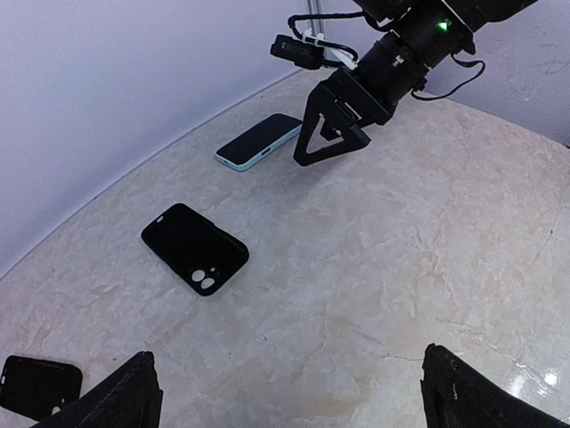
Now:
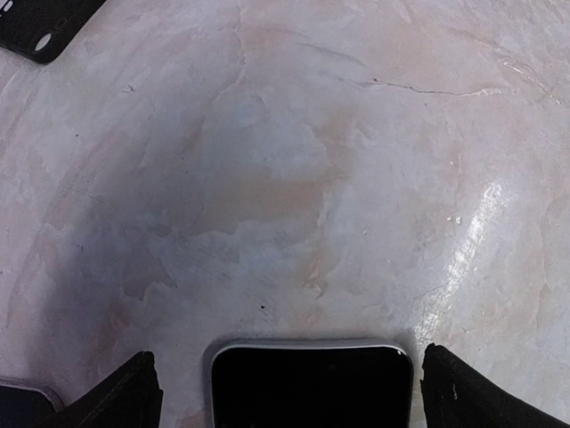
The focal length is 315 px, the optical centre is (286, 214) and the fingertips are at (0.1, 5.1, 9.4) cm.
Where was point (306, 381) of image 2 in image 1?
out of view
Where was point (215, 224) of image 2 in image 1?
[304, 415]
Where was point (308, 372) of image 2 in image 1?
out of view
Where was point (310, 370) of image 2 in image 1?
out of view
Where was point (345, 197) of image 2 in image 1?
[364, 409]
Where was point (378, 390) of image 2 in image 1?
out of view
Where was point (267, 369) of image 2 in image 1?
out of view
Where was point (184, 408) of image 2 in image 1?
out of view
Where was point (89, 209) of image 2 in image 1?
[236, 395]
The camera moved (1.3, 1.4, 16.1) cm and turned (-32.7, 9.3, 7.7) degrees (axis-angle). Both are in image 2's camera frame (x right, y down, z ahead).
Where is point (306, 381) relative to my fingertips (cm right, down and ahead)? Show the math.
In image 1: out of view, so can't triangulate
Depth by eye ≈ 9.7 cm
Right of the camera ≈ 0.7 cm
Down from the camera ≈ 5.7 cm
Offset = (right, down, depth) - fingertips = (0.7, 5.7, 9.7) - (0.1, 5.1, 9.4) = (0.6, 0.6, 0.3) cm
Would the fingertips close on that exact spot? yes
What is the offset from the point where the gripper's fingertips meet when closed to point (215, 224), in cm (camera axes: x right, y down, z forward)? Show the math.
In image 1: (304, 415)
Lens distortion: too large to triangulate
Depth by eye ≈ 11.8 cm
Right of the camera = (x - centre x) × depth / focal length = (215 - 286) × 11.8 / 315 = -2.7 cm
Down from the camera = (y - centre y) × depth / focal length = (224 - 214) × 11.8 / 315 = 0.4 cm
Offset = (right, down, depth) - fingertips = (-2.7, 0.4, 11.8) - (0.1, 5.1, 9.4) = (-2.8, -4.7, 2.4) cm
Would the fingertips close on that exact spot? no
